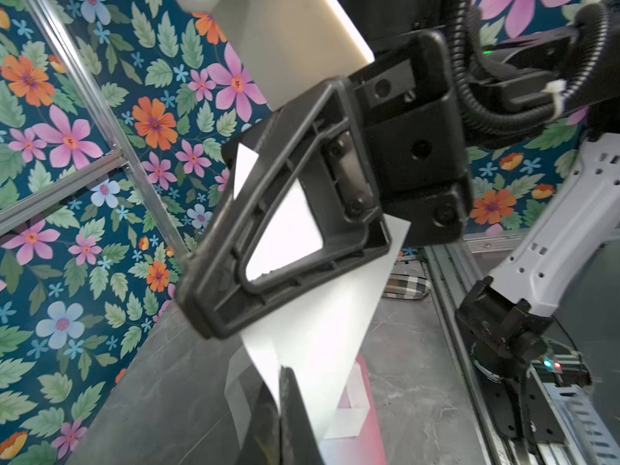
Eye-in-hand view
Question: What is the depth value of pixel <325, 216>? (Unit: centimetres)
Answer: ~11.1 centimetres

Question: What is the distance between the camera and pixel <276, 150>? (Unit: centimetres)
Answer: ~9.4 centimetres

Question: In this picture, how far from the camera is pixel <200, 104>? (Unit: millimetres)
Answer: ~601 millimetres

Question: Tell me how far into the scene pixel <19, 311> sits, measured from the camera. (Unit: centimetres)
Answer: ~43.1 centimetres

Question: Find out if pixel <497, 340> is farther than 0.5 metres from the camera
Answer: No

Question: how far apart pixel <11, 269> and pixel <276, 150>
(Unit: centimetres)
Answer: ~64.4 centimetres

